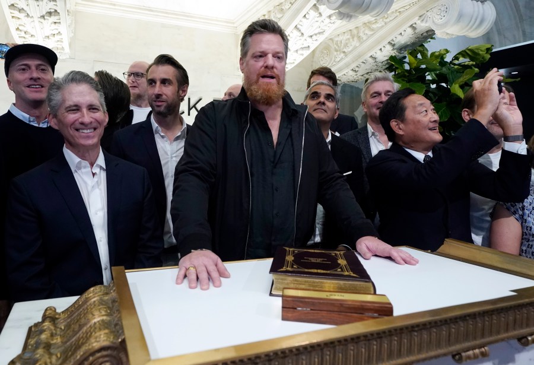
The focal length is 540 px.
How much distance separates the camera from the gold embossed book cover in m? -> 1.19
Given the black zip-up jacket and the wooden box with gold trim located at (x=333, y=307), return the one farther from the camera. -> black zip-up jacket
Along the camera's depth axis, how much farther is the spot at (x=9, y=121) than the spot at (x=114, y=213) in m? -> 0.28
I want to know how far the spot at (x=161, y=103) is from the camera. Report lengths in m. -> 2.39
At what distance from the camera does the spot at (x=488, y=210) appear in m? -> 2.10
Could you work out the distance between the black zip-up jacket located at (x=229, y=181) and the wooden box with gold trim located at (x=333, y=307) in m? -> 0.76
